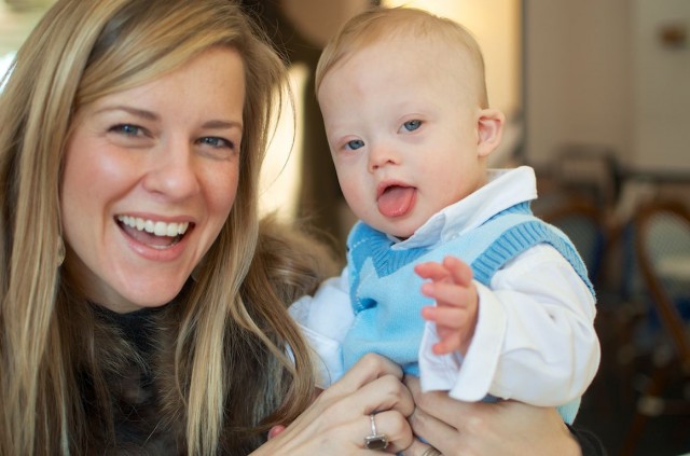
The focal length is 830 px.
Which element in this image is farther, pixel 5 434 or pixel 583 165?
pixel 583 165

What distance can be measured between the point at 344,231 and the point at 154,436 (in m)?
3.13

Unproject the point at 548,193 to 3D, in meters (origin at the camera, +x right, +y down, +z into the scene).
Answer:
(1.41, -0.24, 5.77)

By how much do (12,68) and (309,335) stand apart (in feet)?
2.23

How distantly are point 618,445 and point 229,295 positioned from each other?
114 inches

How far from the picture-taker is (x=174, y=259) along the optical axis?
1.35 metres

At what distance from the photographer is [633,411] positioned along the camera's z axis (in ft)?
14.2

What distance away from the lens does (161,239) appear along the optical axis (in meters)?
1.35

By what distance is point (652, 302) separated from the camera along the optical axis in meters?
3.93

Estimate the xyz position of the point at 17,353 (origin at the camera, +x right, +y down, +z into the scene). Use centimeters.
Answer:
(-50, 19, 128)

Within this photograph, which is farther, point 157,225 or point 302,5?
point 302,5

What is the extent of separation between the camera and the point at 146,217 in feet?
4.29

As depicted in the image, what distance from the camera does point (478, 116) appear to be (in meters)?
1.32

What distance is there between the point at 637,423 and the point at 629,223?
42.2 inches

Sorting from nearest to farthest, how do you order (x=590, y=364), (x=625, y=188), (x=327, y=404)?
(x=590, y=364)
(x=327, y=404)
(x=625, y=188)

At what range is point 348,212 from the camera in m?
4.52

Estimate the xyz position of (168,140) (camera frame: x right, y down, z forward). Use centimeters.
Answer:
(-27, -14, 129)

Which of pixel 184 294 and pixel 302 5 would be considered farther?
pixel 302 5

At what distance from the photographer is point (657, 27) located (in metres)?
6.04

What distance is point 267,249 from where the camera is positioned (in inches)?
65.6

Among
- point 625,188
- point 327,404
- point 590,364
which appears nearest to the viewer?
point 590,364

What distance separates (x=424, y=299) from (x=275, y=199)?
7.45 ft

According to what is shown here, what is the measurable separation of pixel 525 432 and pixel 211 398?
54 centimetres
